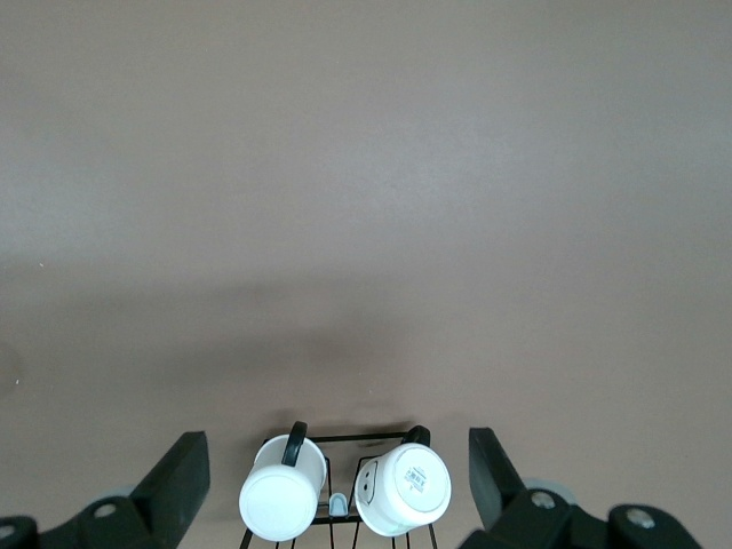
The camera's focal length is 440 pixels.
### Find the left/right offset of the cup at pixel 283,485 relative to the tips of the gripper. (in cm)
left by 8.1 centimetres

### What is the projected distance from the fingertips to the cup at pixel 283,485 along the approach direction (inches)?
11.8 inches

